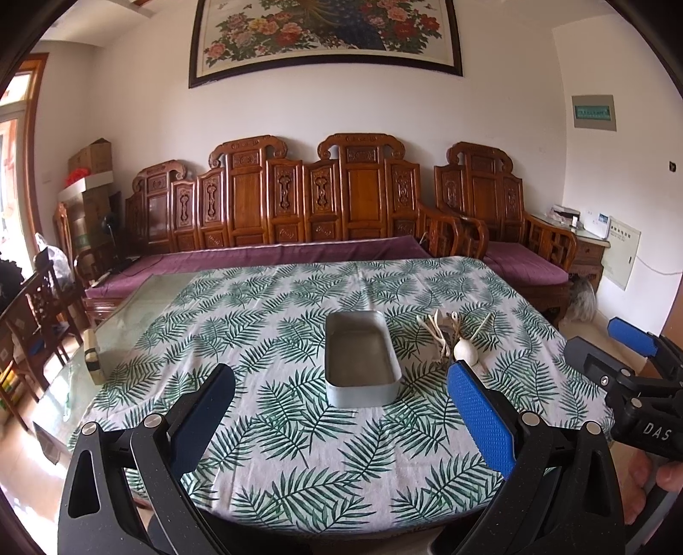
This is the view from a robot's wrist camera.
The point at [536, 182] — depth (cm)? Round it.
about 145 cm
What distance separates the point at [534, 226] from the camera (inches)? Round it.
about 54 in
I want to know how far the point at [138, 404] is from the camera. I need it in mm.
about 361 mm
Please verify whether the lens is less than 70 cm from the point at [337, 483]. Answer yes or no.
yes
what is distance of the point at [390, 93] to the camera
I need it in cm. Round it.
about 126 cm
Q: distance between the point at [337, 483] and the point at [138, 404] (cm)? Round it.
about 40 cm
